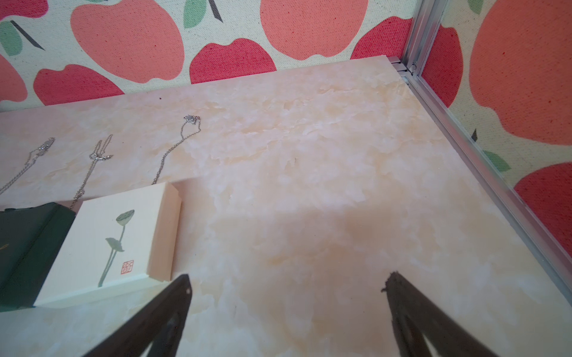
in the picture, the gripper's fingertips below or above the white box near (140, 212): Below.
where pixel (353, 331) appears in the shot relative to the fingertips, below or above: Below.
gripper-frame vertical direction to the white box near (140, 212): Down.
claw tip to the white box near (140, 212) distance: 17 centimetres.
